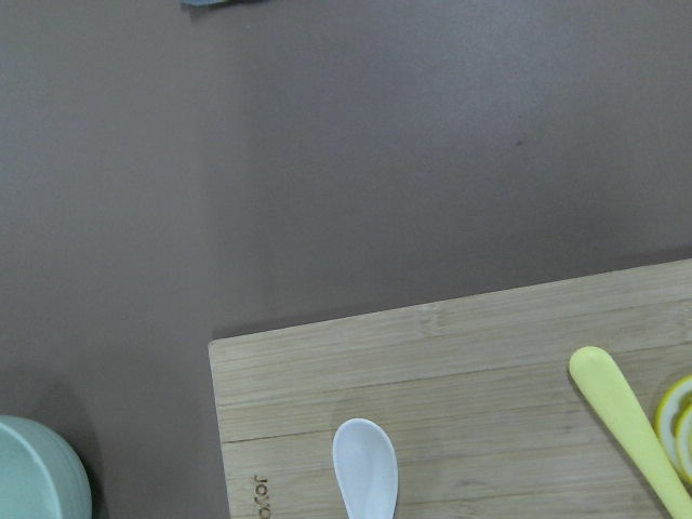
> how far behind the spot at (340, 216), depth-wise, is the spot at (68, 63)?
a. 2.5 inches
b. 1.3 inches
a
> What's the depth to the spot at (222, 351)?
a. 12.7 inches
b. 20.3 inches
a
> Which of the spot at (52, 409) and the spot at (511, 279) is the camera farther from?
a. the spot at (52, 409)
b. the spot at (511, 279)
a
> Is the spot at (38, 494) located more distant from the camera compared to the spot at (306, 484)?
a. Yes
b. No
a
